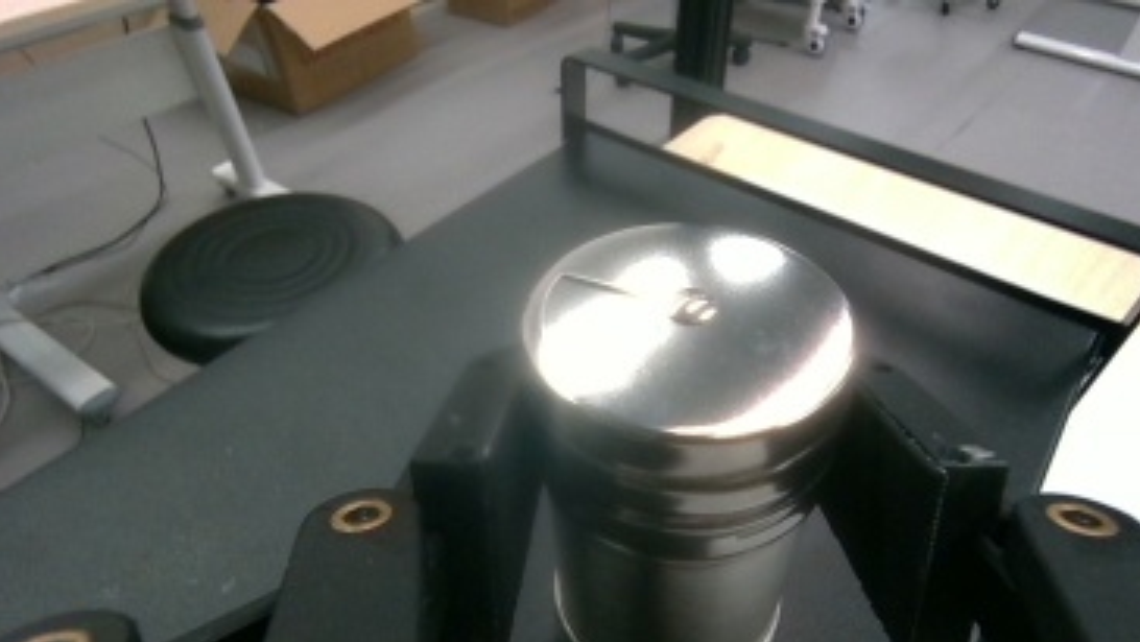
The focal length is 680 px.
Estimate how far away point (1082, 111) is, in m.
2.059
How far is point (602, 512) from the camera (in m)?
0.072
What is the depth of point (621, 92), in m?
2.117
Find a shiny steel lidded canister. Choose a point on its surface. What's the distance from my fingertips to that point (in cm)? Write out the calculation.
Where the fingertips would meet: at (669, 421), depth ≈ 11.4 cm
Shiny steel lidded canister: at (684, 455), depth ≈ 6.2 cm
Ahead = object depth - fingertip depth = 6.2 - 11.4 = -5.2 cm
Right of the fingertips ≈ -0.3 cm
Down from the fingertips ≈ 0.0 cm
Straight-line distance = √(ahead² + right² + down²) = √((-5.2)² + (-0.3)² + 0.0²) = 5.2 cm
